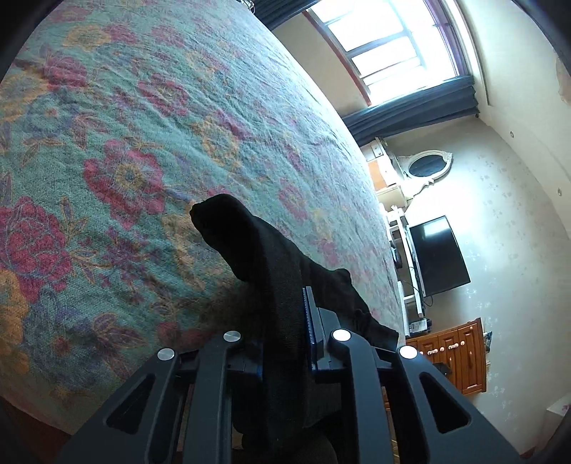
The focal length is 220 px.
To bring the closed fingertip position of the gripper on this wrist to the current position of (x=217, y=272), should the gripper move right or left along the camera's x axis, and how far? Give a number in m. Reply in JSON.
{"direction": "left", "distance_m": 0.058}

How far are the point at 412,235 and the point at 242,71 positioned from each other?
231.2 centimetres

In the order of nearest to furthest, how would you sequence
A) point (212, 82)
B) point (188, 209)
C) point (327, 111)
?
point (188, 209)
point (212, 82)
point (327, 111)

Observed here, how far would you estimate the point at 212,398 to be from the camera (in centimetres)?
4.7

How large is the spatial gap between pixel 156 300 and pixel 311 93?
1073mm

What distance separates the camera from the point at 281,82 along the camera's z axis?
0.54 metres

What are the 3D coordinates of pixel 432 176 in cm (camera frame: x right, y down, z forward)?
(197.5, -83.8, 238.4)

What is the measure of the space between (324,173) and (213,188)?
0.40 metres

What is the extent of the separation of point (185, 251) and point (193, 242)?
1.2 centimetres

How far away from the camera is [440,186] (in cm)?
227.0

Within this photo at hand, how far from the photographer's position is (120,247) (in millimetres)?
114

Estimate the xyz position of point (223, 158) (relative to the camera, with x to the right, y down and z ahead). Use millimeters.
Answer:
(-71, -92, 231)

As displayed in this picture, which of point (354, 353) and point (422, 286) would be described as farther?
point (422, 286)

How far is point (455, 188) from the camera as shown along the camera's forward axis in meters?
2.11

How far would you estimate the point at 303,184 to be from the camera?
0.40 m

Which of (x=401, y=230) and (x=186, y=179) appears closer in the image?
(x=186, y=179)

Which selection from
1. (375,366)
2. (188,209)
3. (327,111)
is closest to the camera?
(375,366)

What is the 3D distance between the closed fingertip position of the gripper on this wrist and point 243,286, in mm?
77

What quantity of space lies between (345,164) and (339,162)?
74 mm

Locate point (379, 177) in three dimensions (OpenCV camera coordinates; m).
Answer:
(1.168, -0.769, 2.489)

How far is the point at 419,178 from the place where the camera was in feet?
8.20

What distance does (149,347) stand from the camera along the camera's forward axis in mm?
107

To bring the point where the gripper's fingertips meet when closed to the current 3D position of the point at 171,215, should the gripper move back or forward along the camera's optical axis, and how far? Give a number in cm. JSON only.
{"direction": "forward", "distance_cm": 2.5}

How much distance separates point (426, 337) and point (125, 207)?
1.94 metres

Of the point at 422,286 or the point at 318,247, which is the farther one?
the point at 422,286

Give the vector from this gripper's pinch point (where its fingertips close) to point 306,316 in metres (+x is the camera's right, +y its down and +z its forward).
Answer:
(0.009, 0.002, -0.033)

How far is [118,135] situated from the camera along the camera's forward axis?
12.4 centimetres
